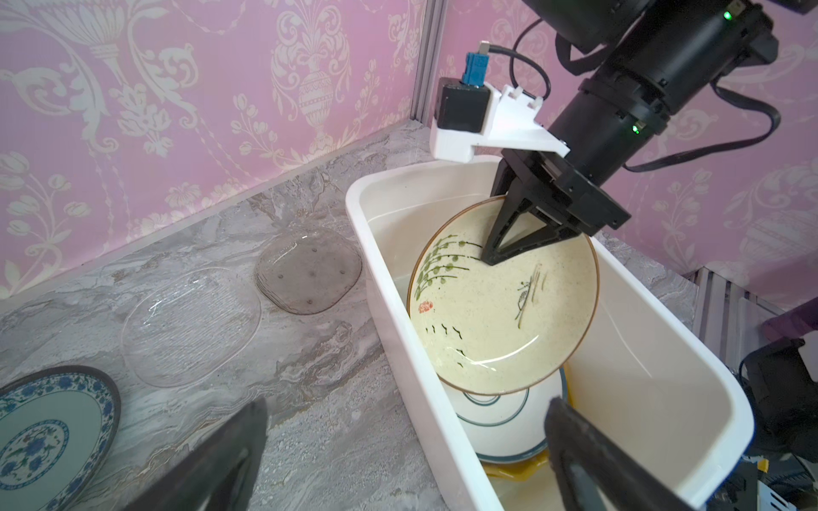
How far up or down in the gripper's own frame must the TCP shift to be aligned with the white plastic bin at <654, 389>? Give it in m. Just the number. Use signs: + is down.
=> 0.136
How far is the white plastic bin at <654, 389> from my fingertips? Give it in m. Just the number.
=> 0.290
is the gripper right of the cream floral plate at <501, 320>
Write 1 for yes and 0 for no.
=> 0
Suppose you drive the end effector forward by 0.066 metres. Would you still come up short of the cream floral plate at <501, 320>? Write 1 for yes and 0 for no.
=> 1
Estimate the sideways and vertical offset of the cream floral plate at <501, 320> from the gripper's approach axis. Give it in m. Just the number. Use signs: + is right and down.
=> 0.093, 0.095
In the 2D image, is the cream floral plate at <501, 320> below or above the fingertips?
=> above
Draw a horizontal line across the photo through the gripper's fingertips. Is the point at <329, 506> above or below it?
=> below
